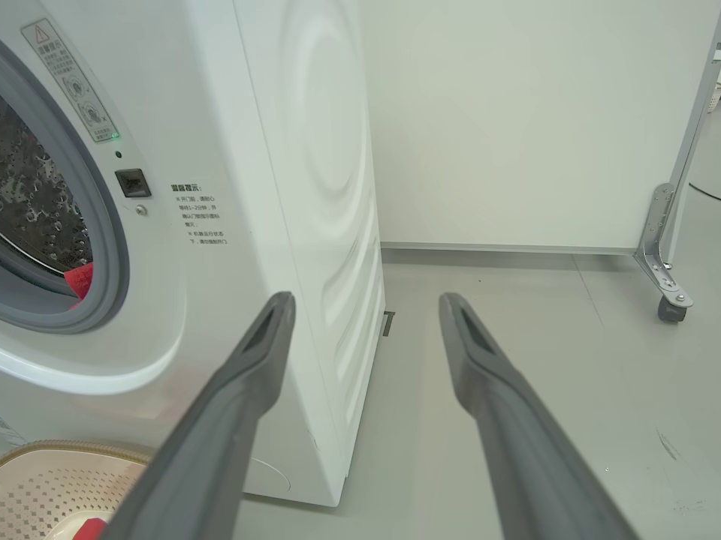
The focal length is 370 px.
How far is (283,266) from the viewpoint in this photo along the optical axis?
0.311 metres

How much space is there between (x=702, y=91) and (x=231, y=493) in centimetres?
97.3

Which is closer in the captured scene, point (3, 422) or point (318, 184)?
point (318, 184)

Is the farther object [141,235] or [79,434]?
[79,434]

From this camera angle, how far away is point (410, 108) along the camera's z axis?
2.629 ft

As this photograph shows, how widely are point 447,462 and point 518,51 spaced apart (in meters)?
0.741

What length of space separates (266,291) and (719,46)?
2.900ft

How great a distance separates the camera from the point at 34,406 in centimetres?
46.8

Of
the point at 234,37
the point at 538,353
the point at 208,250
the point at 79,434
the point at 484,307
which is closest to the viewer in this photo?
the point at 234,37

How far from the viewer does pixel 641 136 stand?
0.746m

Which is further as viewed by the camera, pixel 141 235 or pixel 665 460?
pixel 665 460

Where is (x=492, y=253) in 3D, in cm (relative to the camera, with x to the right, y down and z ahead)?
(36.9, -4.7, 106.1)

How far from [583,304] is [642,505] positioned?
1.498ft

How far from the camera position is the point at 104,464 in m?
0.452

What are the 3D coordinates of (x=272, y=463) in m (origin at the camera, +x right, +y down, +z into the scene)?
(-0.111, 0.239, 0.433)

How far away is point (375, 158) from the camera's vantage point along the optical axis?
87.0 centimetres

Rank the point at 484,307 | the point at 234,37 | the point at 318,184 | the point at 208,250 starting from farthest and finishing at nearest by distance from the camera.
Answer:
the point at 484,307 → the point at 318,184 → the point at 208,250 → the point at 234,37

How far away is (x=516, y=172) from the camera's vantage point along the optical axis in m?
0.827

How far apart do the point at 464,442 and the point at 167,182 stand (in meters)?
0.555

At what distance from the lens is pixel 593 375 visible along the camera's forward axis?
0.667 meters

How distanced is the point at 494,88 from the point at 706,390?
0.671m

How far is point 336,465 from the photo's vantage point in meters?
0.465

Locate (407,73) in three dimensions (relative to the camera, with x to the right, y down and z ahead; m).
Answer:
(0.090, -0.397, 0.768)
